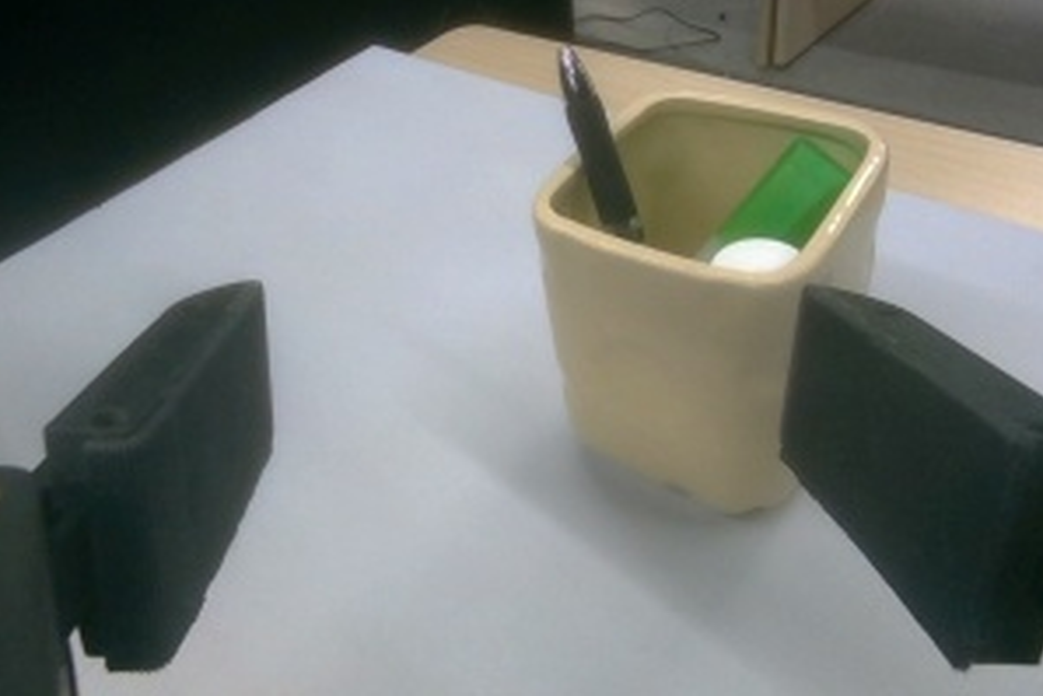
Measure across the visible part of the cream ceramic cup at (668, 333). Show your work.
Physical size ≈ 12.4 cm
Edges: (623, 459), (749, 110)
Size in the image = √((749 - 623)² + (459 - 110)²) = 371 px
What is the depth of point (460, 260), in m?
0.39
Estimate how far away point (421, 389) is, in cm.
32.6
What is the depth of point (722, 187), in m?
0.26
